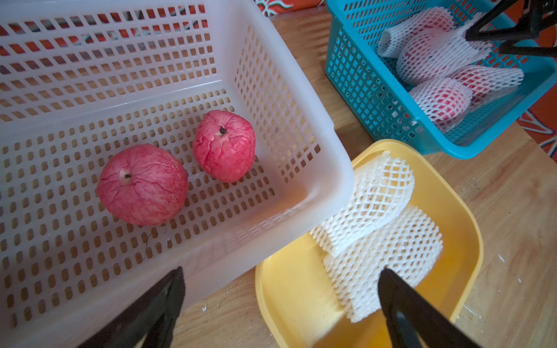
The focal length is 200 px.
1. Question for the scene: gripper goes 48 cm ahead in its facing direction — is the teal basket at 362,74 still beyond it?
nope
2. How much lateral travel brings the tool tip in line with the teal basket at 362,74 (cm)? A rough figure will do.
right 11 cm
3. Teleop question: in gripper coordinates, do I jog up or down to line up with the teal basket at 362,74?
up
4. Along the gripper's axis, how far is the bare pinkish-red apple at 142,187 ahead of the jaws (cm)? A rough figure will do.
8 cm
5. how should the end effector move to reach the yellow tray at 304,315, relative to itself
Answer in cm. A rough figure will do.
right 2 cm / down 14 cm / forward 6 cm
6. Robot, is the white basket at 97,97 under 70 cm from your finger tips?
yep
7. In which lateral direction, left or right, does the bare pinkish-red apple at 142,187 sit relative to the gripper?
left
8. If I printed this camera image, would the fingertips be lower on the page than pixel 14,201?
yep
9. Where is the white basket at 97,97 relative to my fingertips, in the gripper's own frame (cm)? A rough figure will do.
left 22 cm / up 5 cm / forward 18 cm
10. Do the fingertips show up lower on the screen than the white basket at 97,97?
yep
